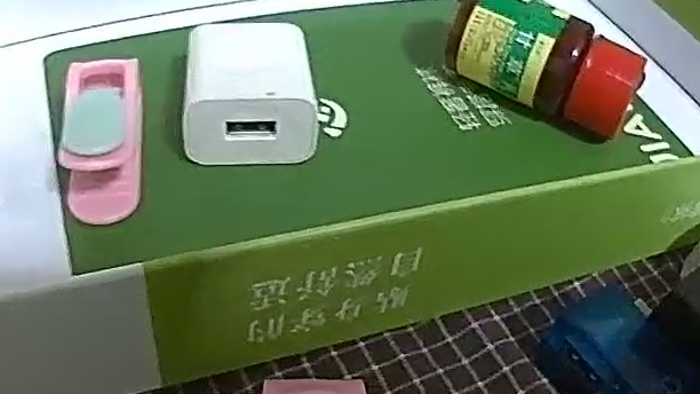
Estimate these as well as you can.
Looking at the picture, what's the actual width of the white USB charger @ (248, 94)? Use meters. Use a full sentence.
The white USB charger @ (248, 94) is approximately 0.031 m in width.
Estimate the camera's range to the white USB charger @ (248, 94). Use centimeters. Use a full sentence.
In camera coordinates, the white USB charger @ (248, 94) has a depth of 16.2 cm.
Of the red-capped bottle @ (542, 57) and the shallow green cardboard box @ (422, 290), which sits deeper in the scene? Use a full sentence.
Of the red-capped bottle @ (542, 57) and the shallow green cardboard box @ (422, 290), the one with the larger depth is the red-capped bottle.
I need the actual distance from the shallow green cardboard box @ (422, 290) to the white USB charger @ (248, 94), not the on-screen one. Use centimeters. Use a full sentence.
Measured in 3D, the distance from the shallow green cardboard box @ (422, 290) to the white USB charger @ (248, 94) is 6.3 cm.
